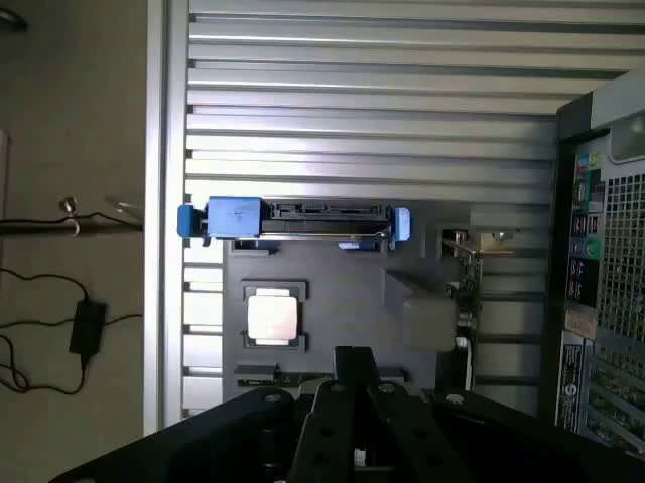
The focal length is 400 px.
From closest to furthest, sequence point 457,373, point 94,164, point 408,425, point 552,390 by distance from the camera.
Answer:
point 408,425
point 457,373
point 552,390
point 94,164

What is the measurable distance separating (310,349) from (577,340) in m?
0.231

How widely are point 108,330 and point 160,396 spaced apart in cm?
100.3

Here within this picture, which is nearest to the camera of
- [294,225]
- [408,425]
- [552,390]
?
[408,425]

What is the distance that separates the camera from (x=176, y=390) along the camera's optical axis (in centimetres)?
36.7

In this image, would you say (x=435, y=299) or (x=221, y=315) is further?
(x=221, y=315)

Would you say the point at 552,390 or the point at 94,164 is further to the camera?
the point at 94,164

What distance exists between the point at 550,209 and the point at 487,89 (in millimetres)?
121

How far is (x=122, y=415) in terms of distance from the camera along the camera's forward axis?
1.240 m

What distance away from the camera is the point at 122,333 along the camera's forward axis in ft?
4.012

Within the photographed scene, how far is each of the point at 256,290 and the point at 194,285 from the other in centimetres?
6.7

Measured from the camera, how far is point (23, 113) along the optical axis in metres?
1.237

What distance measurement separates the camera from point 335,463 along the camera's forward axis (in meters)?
0.074

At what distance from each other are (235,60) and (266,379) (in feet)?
0.927

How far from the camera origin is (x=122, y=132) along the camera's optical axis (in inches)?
48.02

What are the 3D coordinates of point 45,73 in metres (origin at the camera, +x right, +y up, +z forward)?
(-0.865, 0.541, 1.230)

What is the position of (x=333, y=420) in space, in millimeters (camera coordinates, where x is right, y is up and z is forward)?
(3, -40, 91)

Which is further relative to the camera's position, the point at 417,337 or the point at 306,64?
the point at 306,64

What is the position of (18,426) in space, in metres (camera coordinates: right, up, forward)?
(-0.971, -0.578, 1.257)

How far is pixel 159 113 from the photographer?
14.01 inches

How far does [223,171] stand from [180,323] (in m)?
0.145

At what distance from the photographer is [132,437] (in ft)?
4.079

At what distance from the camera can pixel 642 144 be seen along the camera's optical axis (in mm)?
260
